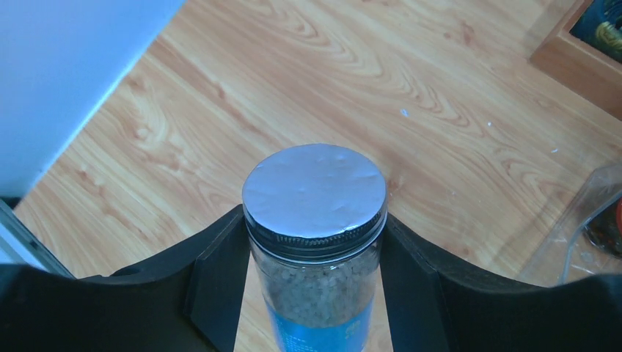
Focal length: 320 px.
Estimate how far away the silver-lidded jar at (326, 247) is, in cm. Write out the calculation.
Real size ≈ 4.9 cm
Edge pixels: (251, 247), (379, 247)
Apparent size = 379 - 251 = 128 px
Depth = focal length · real size / apparent size = 320 · 4.9 / 128 = 12.2 cm
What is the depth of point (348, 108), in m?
0.332
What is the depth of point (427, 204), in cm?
30.8
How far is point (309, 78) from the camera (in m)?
0.341
